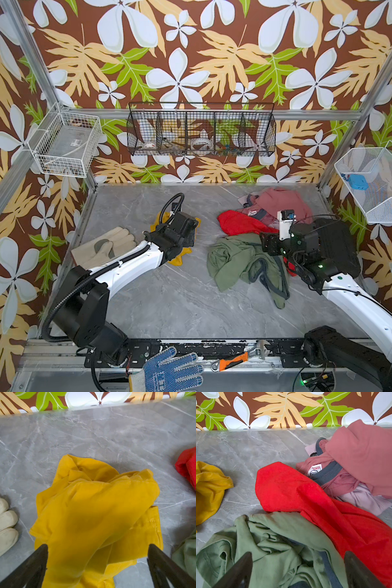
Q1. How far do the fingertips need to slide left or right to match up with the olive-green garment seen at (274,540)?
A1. 1.6 inches left

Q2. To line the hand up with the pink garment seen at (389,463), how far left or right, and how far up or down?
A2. 7.6 inches right, 0.5 inches up

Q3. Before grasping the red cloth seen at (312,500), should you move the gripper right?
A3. yes

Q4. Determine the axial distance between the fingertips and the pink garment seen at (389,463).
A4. roughly 7.4 inches

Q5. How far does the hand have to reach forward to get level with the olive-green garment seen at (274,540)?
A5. roughly 3.9 inches

